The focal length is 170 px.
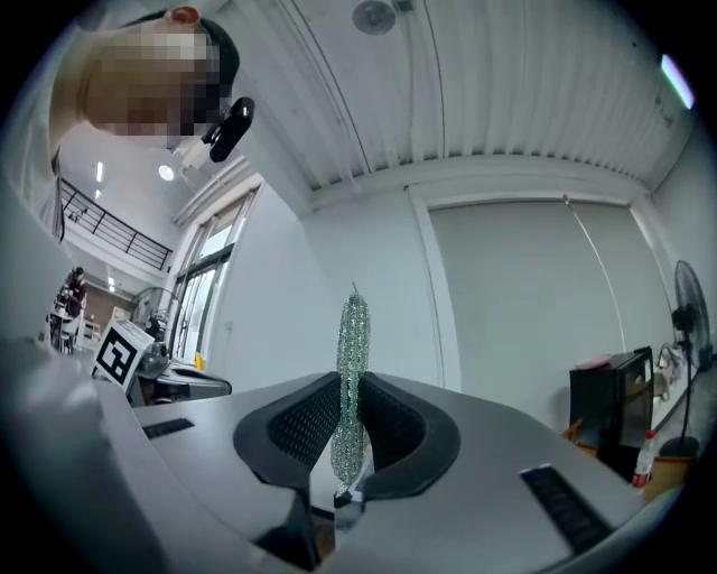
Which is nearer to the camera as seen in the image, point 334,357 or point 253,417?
point 253,417

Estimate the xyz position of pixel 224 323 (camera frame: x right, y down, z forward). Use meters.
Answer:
(-1.419, 0.404, 1.532)

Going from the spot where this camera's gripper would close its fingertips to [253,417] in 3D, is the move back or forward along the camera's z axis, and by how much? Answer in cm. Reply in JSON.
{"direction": "back", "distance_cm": 5.5}

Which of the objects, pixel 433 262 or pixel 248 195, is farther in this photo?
pixel 248 195

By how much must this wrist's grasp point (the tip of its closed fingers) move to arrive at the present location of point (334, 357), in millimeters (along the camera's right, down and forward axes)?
(-144, 427, 980)

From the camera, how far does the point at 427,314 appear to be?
1.015m

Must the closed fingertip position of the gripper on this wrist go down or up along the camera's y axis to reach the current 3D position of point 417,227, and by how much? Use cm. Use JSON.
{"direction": "up", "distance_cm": 51.4}

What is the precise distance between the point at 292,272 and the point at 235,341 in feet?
2.913

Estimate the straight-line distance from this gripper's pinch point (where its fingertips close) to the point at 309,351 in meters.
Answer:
1.172

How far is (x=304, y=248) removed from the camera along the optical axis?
59.67 inches

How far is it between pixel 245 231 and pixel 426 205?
2.218 m

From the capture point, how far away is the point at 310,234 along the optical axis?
5.094 feet

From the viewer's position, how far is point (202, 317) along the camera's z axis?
2.029 metres

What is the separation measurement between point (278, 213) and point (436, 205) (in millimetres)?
1761

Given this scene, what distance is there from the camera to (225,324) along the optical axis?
1.521m

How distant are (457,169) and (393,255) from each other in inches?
40.54

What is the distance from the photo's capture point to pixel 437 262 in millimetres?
1081

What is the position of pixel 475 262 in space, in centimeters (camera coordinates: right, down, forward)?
(93.8, -18.1, 117.7)

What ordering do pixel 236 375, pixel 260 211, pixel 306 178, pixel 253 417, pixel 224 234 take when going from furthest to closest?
1. pixel 224 234
2. pixel 260 211
3. pixel 306 178
4. pixel 236 375
5. pixel 253 417

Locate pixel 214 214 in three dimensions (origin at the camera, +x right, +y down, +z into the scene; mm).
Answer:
(-3548, -1776, 3316)

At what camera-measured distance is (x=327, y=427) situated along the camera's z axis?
80 millimetres

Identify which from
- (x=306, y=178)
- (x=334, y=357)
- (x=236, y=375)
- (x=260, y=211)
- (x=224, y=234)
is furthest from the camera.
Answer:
(x=224, y=234)

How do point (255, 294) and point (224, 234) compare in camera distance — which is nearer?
point (255, 294)

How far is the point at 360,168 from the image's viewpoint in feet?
4.678

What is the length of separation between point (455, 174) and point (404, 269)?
3.464 ft

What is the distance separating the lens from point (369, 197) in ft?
4.935

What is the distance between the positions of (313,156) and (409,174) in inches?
34.91
